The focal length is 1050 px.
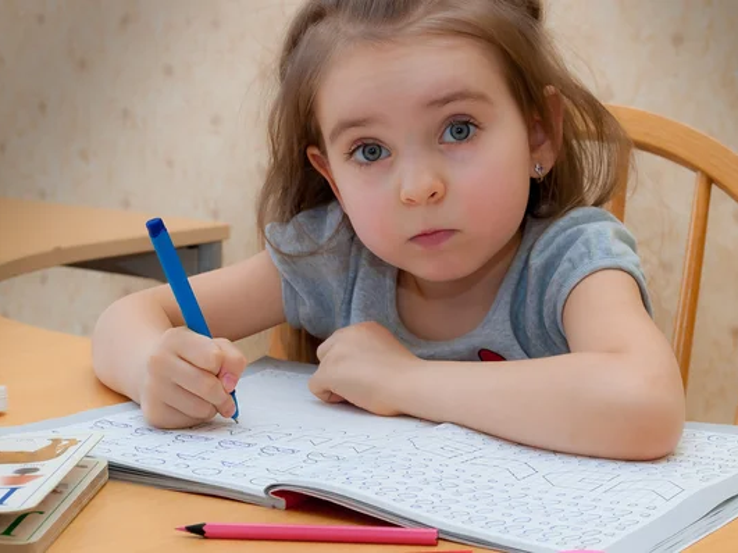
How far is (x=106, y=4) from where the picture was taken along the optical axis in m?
2.32

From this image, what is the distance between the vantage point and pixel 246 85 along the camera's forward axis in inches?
82.6

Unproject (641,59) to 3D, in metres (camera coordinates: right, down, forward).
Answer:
(0.41, -0.33, 1.59)

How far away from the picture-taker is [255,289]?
1.09m

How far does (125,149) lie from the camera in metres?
2.36

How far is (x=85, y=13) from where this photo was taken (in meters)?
2.37

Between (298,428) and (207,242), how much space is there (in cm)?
103

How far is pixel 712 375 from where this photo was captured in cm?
160

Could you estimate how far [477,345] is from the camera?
988mm

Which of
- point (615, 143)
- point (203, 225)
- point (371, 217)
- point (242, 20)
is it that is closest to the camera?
point (371, 217)

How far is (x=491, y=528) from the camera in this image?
0.53m

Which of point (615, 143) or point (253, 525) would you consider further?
point (615, 143)

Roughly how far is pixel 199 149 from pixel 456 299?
1269mm

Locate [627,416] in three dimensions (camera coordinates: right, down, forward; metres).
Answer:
(0.17, 0.09, 0.69)

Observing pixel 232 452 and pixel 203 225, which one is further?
pixel 203 225

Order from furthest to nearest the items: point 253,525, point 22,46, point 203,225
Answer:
point 22,46 > point 203,225 > point 253,525

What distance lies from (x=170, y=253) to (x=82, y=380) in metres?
0.24

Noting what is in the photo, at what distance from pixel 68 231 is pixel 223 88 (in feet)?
2.07

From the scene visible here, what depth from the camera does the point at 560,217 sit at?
1002 mm

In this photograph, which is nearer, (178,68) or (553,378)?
(553,378)

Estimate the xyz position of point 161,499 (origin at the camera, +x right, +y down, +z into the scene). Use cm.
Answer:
(-12, 13, 61)

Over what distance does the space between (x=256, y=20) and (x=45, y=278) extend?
99 cm

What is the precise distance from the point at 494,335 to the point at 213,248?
0.86 metres
